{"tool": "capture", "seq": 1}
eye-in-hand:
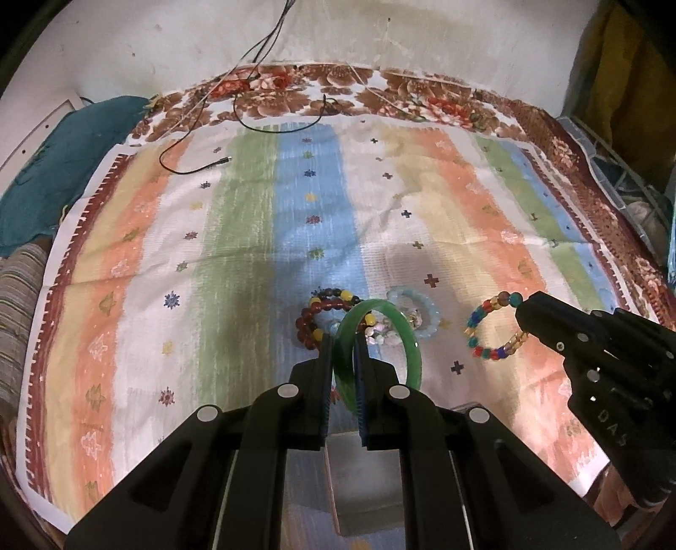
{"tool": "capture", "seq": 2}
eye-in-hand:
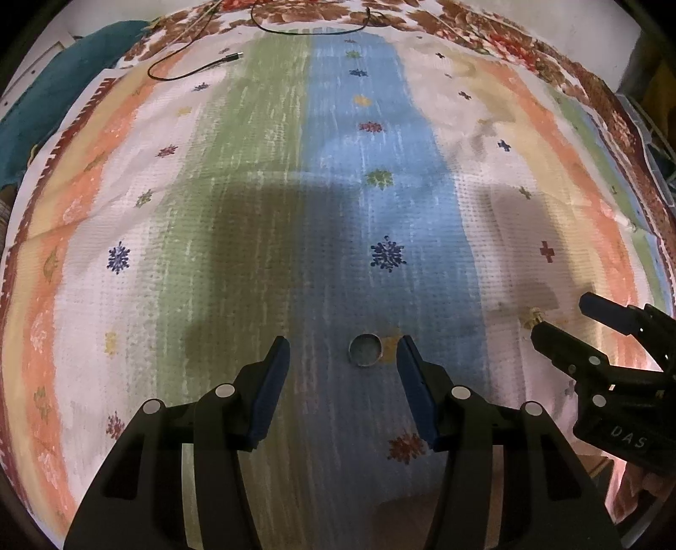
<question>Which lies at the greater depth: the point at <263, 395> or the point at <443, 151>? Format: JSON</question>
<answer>{"result": "point at <443, 151>"}</answer>
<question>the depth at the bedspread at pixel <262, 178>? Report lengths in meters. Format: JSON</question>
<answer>{"result_m": 0.165}</answer>
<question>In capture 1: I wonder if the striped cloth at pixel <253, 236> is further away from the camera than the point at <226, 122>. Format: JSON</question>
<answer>{"result": false}</answer>
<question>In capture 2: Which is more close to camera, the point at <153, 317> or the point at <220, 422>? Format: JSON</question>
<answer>{"result": "point at <220, 422>"}</answer>
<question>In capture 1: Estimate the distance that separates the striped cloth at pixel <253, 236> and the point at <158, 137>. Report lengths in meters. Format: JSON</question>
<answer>{"result_m": 0.510}</answer>
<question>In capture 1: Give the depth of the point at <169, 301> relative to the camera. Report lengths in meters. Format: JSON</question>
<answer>{"result_m": 0.266}</answer>
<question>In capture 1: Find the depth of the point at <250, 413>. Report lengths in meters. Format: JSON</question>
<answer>{"result_m": 0.064}</answer>
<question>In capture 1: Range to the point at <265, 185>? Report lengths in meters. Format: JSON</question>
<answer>{"result_m": 0.392}</answer>
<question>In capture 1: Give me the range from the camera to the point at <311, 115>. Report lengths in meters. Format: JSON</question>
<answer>{"result_m": 0.546}</answer>
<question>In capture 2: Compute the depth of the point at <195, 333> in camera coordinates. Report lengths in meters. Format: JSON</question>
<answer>{"result_m": 0.127}</answer>
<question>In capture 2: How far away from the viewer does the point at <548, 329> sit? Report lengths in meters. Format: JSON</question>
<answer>{"result_m": 0.106}</answer>
